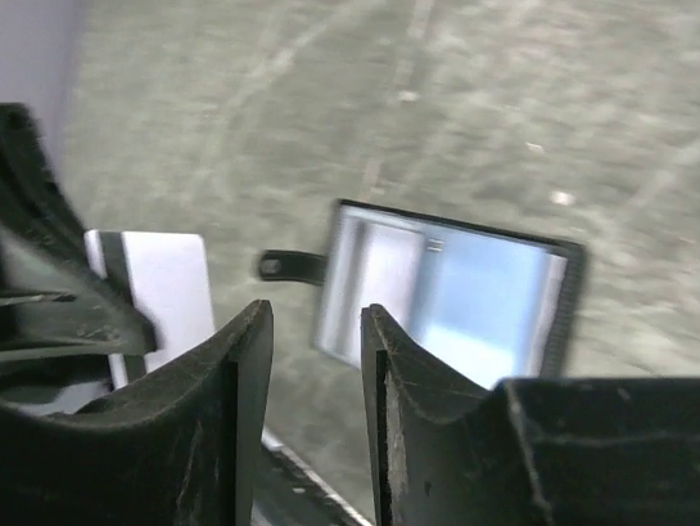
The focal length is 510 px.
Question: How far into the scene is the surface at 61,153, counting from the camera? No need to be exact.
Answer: About 0.64 m

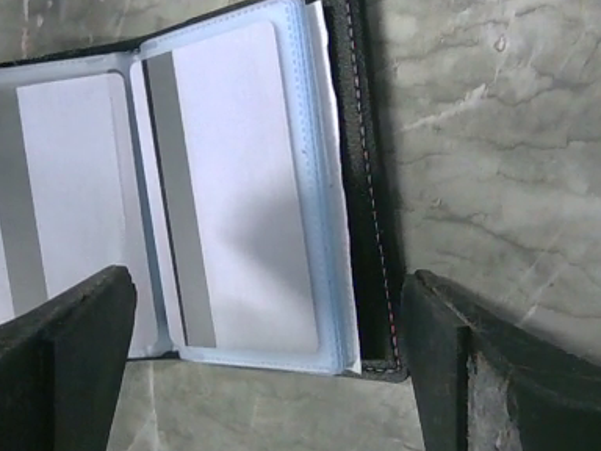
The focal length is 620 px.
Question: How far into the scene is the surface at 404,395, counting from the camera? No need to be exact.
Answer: About 0.16 m

